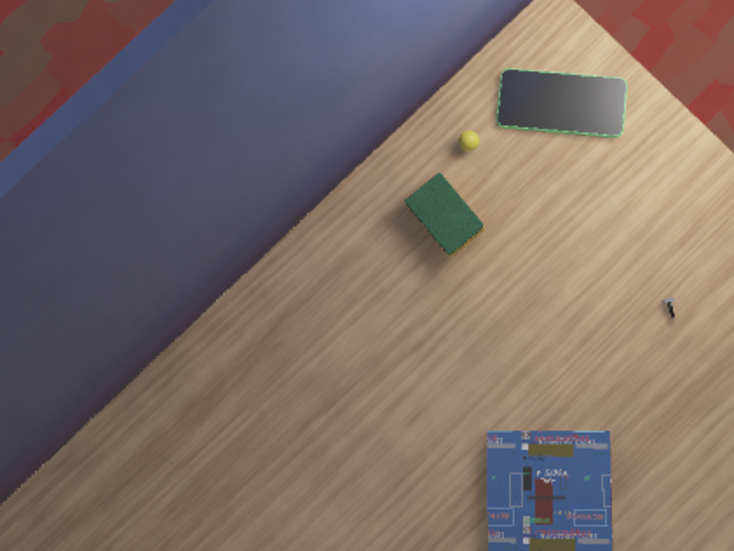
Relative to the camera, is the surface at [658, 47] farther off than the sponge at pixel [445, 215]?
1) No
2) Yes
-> 2
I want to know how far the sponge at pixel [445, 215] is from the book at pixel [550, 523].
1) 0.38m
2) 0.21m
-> 1
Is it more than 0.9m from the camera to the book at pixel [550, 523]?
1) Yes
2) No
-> 1
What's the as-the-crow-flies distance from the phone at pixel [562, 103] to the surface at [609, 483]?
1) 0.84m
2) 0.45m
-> 2
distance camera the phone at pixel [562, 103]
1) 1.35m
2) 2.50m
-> 1
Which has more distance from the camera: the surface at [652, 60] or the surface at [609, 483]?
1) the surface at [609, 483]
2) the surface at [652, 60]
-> 2
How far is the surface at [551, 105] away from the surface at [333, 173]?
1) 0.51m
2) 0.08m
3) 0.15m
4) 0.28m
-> 4
